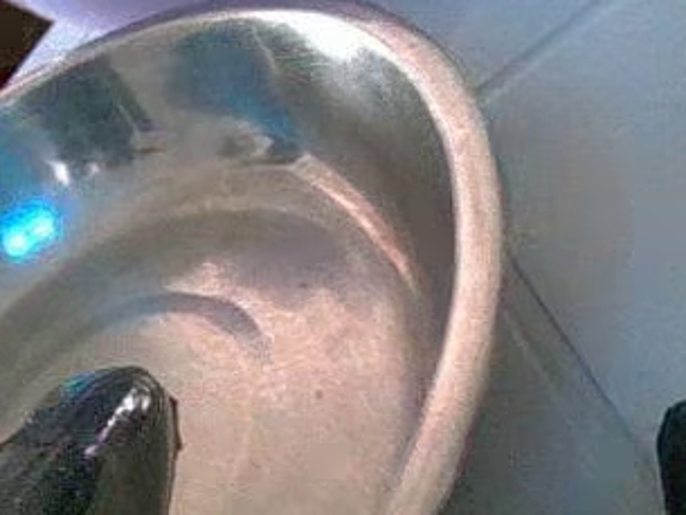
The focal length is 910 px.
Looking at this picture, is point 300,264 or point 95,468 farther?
point 300,264

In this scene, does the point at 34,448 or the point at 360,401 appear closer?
the point at 34,448

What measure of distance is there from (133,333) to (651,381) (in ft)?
0.338

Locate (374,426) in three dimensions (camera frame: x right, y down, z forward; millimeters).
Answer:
(5, 25, 131)

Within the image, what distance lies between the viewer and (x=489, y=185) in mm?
108

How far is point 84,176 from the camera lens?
0.196m

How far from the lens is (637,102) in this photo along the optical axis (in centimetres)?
14.5

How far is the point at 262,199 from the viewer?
0.174 metres

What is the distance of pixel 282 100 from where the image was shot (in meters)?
0.167

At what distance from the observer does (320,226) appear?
0.161 metres

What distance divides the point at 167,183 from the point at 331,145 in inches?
1.77

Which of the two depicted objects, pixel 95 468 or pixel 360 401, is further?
pixel 360 401

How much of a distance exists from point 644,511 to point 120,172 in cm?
13.2

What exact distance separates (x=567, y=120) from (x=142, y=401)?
8.9 cm

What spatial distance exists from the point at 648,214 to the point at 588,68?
0.037 meters

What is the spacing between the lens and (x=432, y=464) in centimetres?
8.1

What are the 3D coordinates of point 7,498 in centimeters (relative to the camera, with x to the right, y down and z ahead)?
(-2.6, 1.9, 7.0)

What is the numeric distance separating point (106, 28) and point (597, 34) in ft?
0.372

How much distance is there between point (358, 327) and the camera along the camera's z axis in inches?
5.66

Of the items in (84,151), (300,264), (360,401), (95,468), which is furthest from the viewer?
(84,151)

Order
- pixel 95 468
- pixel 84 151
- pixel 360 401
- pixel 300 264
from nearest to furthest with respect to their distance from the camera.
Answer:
pixel 95 468, pixel 360 401, pixel 300 264, pixel 84 151

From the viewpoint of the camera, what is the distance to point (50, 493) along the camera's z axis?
0.070 m

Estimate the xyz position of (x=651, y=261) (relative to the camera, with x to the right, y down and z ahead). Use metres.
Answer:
(0.042, 0.001, 0.123)
